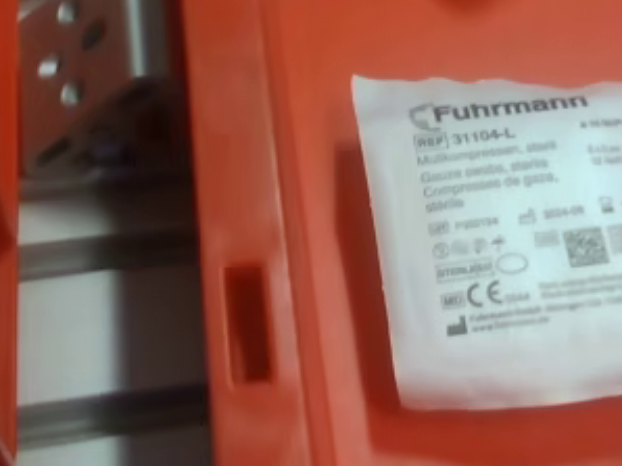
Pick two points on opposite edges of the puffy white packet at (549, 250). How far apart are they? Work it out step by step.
True size: about 7.4 cm
Edges: (524, 85), (572, 399)
Apparent size = sqrt((572 - 524)^2 + (399 - 85)^2) = 318 px
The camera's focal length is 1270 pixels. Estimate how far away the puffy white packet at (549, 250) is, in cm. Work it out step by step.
Distance from the camera = focal length * true size / apparent size = 1270 * 7.4 / 318 = 29.6 cm
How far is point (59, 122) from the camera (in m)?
0.296
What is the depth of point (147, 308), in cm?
29.4
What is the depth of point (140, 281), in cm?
29.7
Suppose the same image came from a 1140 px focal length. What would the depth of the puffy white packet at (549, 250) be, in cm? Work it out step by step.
Distance from the camera = focal length * true size / apparent size = 1140 * 7.4 / 318 = 26.5 cm
